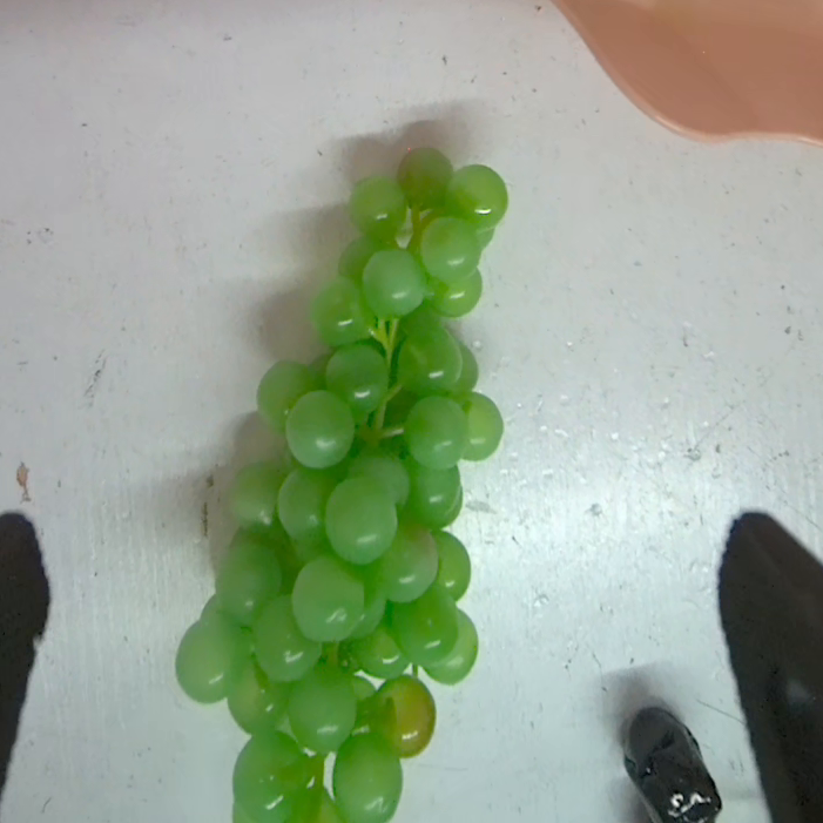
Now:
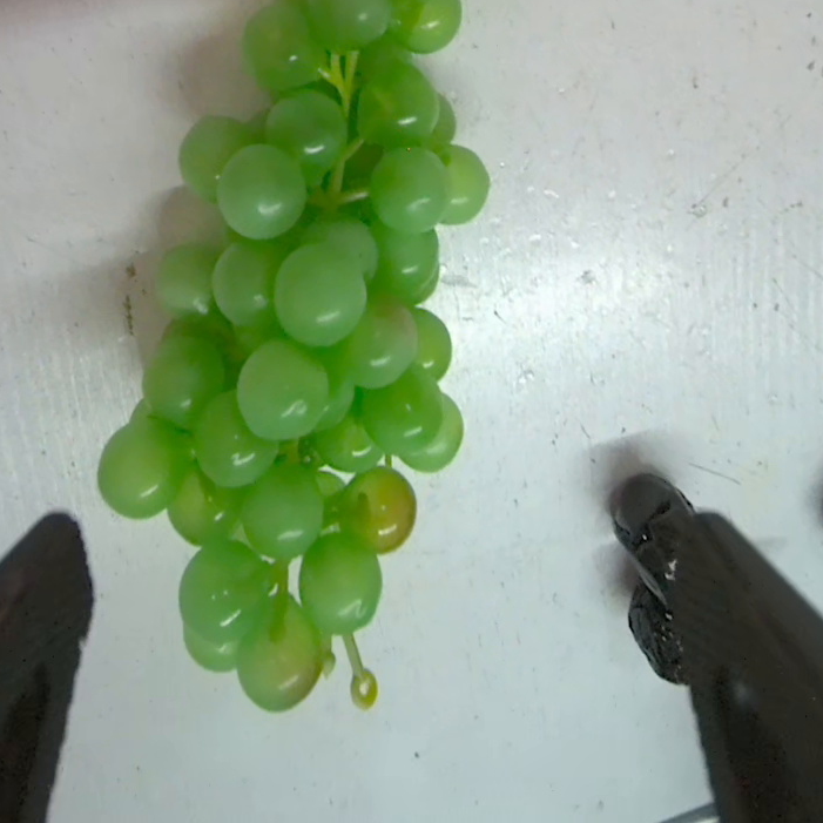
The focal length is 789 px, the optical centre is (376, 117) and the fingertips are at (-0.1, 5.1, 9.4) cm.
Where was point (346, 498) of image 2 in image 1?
[376, 702]
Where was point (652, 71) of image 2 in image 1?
[647, 330]
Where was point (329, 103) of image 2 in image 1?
[375, 356]
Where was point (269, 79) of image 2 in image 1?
[329, 335]
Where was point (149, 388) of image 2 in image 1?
[219, 586]
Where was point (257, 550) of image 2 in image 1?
[300, 742]
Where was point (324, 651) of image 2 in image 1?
out of view
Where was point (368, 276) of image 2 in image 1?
[400, 505]
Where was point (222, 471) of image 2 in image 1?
[275, 666]
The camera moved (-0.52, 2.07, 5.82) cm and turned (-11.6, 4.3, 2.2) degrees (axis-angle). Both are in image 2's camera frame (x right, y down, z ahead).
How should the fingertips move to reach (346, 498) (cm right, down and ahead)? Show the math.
Same point in image 1: (376, 702)
Lens distortion: small, but non-square pixels can throw off triangulation
Estimated depth: about 17.9 cm
Right of the camera: about -0.7 cm
Down from the camera: about 8.1 cm
Offset = (right, down, depth) - fingertips = (-0.7, 8.1, 17.9) - (-0.1, 5.1, 9.4) = (-0.6, 3.0, 8.5) cm
Would the fingertips close on that exact spot? no
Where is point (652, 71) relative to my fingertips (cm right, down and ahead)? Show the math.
Same point in image 1: (647, 330)
Lens distortion: small, but non-square pixels can throw off triangulation
Estimated depth: about 22.2 cm
Right of the camera = (x - centre x) * depth / focal length = (652 - 376) * 22.2 / 789 = 7.8 cm
Down from the camera = (y - centre y) * depth / focal length = (71 - 117) * 22.2 / 789 = -1.3 cm
Offset = (right, down, depth) - fingertips = (7.8, -1.3, 22.2) - (-0.1, 5.1, 9.4) = (7.9, -6.4, 12.8) cm
Would the fingertips close on that exact spot? no
